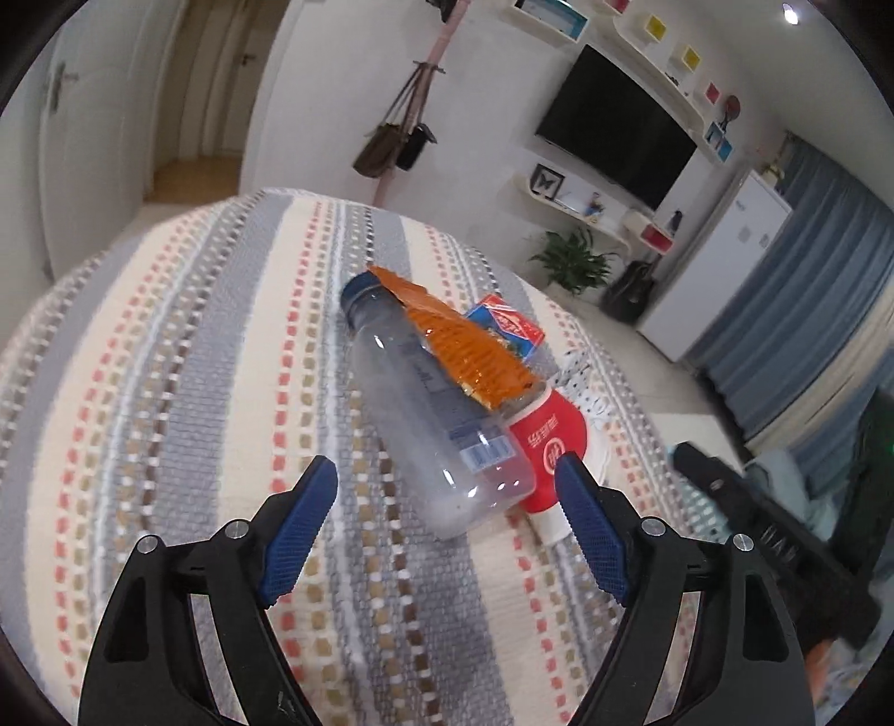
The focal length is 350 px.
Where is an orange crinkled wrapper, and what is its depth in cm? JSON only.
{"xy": [476, 361], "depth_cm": 16.6}
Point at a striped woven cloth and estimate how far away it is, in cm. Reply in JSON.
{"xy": [178, 379], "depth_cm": 14.4}
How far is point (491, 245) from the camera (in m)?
1.90
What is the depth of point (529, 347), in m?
0.25
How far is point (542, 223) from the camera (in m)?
1.84
